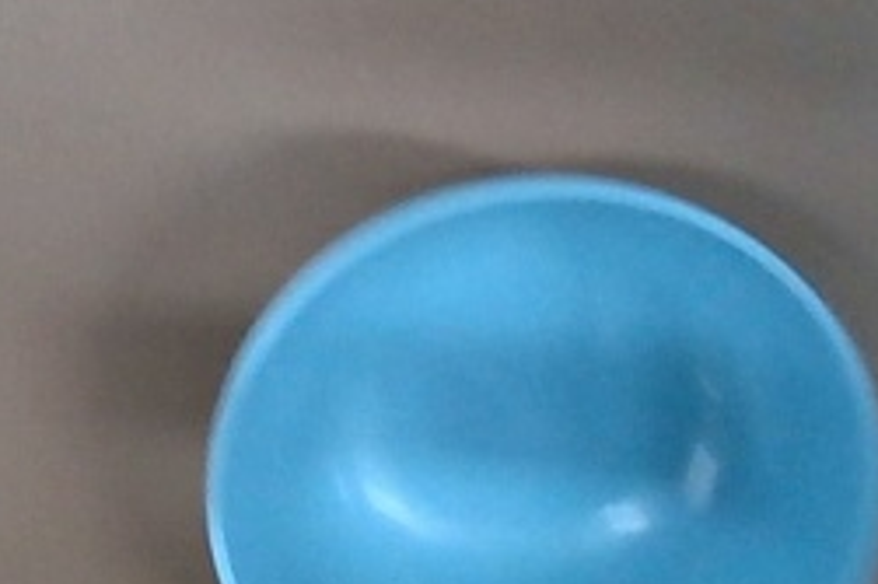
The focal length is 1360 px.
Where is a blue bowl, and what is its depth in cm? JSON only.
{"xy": [547, 424], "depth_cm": 32.0}
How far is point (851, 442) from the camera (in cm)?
27.9
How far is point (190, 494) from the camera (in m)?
0.339
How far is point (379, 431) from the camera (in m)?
0.318
